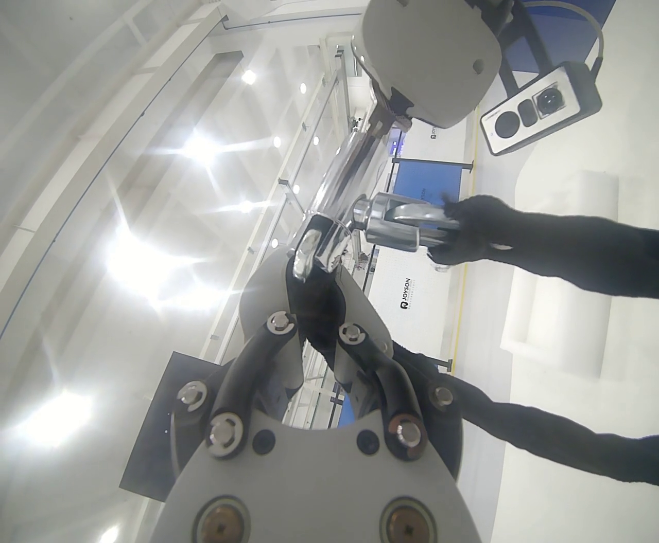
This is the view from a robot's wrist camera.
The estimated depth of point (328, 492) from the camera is 53 mm.
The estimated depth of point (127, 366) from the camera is 3471 mm.
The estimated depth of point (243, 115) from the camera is 4418 mm.
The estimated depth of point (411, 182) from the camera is 3542 mm.
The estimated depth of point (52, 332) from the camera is 2939 mm.
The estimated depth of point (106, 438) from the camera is 3262 mm.
